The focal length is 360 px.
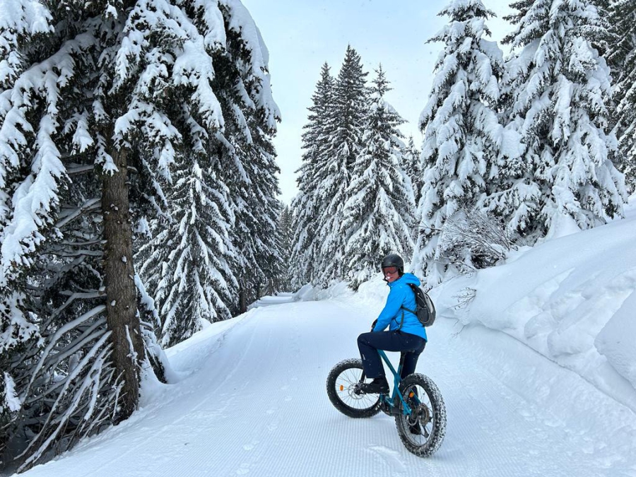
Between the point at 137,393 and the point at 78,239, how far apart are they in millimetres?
2802

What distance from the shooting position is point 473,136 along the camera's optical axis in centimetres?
1230

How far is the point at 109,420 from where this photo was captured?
559 cm

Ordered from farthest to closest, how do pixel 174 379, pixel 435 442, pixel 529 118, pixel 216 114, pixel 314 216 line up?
pixel 314 216 > pixel 529 118 > pixel 174 379 > pixel 216 114 > pixel 435 442

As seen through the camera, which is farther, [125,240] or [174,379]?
[174,379]

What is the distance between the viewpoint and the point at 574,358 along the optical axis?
14.2 ft

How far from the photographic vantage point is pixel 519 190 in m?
11.7

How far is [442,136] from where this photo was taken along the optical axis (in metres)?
11.8

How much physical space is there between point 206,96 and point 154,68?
0.71 metres

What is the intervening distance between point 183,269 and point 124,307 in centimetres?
1223

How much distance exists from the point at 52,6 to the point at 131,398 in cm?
565

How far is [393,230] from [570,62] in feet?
32.6

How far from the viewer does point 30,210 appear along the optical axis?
14.3 feet

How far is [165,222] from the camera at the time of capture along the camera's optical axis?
315 inches

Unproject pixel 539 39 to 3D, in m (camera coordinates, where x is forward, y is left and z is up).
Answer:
(12.49, -7.64, 6.85)

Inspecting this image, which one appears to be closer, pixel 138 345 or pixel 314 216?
pixel 138 345

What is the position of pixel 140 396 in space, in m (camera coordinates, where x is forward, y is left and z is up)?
(6.07, 2.97, -2.64)

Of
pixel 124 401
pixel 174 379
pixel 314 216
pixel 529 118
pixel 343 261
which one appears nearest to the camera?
pixel 124 401

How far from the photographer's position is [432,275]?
12.4 meters

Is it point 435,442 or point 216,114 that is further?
point 216,114

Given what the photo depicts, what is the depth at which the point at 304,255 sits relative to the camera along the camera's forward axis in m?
29.3

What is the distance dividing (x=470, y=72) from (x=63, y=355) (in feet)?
43.6

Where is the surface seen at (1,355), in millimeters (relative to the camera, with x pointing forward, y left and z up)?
(4625, 4049, -1498)
